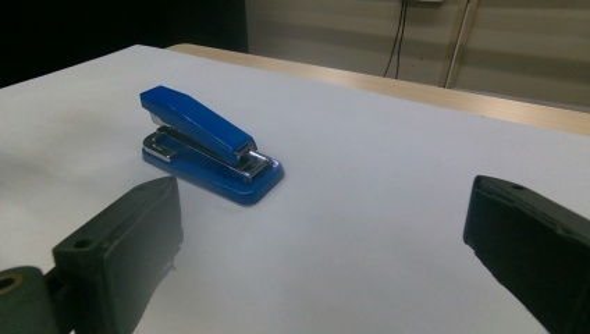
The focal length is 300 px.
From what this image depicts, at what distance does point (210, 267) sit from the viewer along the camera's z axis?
18.3cm

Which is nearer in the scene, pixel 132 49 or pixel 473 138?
pixel 473 138

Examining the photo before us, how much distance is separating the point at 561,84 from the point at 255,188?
1.430 metres

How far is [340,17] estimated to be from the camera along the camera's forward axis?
137.5 centimetres

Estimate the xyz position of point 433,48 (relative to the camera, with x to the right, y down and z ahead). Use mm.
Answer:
(593, -506, 1285)

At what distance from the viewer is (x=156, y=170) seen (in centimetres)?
26.3

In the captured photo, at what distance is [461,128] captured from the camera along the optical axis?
0.291 meters

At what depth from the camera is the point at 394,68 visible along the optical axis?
4.578 feet

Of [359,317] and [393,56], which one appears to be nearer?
[359,317]

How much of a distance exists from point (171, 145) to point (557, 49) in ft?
4.652

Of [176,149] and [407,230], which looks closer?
[407,230]

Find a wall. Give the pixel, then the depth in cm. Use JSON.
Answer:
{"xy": [487, 42], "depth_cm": 118.9}

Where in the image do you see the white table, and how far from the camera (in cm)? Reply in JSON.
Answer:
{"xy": [388, 173], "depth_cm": 24.5}

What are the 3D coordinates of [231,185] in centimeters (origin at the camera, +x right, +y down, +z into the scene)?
(-4.7, 1.4, 22.6)

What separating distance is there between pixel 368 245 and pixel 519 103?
32.2 centimetres

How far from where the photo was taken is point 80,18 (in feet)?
2.498

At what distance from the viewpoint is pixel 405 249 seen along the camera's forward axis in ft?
0.612

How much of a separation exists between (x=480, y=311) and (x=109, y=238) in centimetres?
17.4

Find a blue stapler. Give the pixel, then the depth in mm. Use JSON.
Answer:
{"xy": [209, 146], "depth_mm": 232}

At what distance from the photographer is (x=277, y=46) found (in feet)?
5.268
